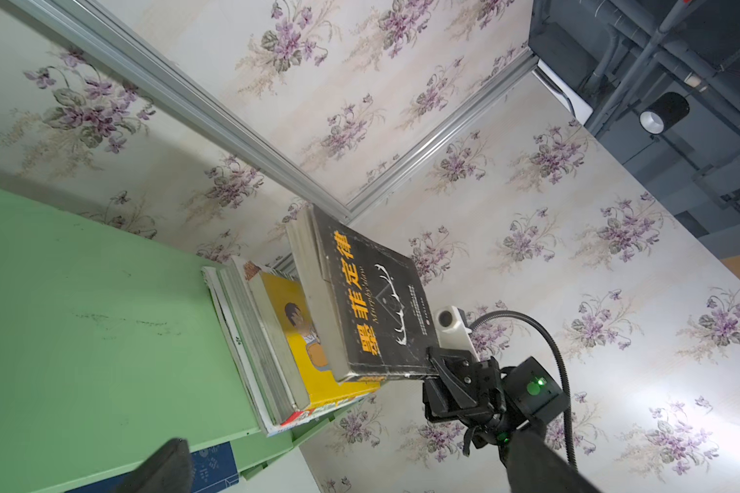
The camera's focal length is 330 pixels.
forward distance from the jaw tips along the gripper's pointing direction to the yellow book ... 266 millimetres
the yellow book left/right from fingers ... left 79 millimetres
